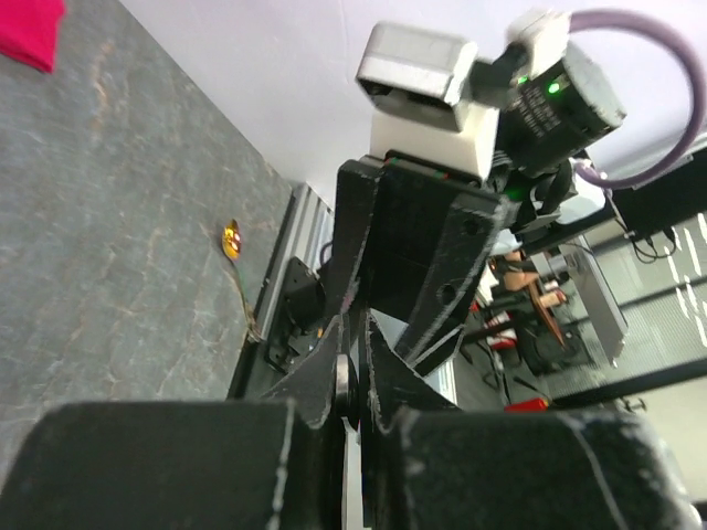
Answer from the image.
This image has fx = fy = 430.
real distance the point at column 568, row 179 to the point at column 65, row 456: 0.338 m
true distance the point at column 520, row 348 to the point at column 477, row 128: 4.193 m
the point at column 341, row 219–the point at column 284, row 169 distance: 0.623 m
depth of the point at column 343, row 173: 0.199 m
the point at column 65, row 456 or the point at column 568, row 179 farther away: The point at column 568, row 179
